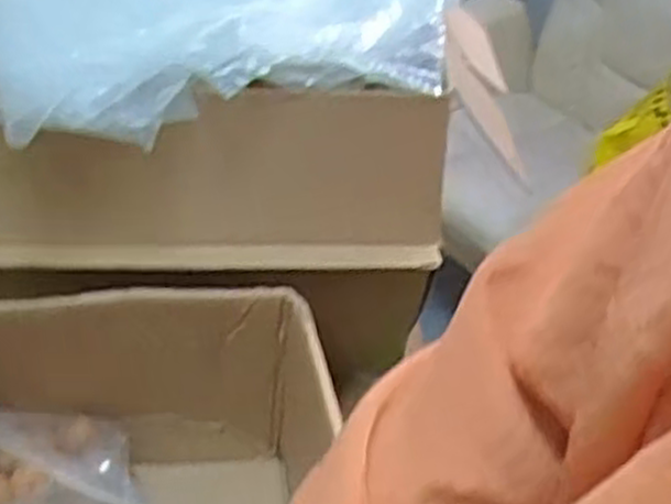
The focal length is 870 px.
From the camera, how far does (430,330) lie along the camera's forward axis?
2.544 feet

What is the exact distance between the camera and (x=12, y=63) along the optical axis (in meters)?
0.55

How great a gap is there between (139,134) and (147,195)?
0.141ft

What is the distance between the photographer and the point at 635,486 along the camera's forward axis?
9.28 inches

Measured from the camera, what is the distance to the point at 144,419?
669 mm

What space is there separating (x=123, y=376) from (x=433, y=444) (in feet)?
1.11

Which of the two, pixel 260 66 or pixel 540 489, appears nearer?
pixel 540 489

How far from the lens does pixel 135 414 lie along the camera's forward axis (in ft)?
2.18

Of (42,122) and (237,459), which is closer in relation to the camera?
(42,122)

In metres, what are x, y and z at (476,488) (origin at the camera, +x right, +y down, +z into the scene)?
(0.058, 0.098, 0.361)

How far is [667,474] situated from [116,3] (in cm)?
48.8

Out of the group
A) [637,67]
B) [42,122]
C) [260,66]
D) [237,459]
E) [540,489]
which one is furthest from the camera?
[637,67]

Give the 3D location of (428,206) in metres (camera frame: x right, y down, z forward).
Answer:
(0.069, -0.034, 0.658)

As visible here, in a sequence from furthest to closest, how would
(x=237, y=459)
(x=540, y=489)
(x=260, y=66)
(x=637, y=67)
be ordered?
1. (x=637, y=67)
2. (x=237, y=459)
3. (x=260, y=66)
4. (x=540, y=489)

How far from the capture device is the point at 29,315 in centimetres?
58.1

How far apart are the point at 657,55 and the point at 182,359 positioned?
4.368ft

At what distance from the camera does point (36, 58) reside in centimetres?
55.5

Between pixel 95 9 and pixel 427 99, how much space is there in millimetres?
235

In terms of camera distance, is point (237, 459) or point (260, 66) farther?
point (237, 459)

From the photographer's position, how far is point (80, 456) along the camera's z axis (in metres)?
0.60

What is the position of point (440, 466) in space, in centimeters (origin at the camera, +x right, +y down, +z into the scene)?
(4.4, 8.9, 36.2)

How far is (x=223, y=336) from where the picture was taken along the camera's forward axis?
0.63 metres

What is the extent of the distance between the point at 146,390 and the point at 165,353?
0.136 feet
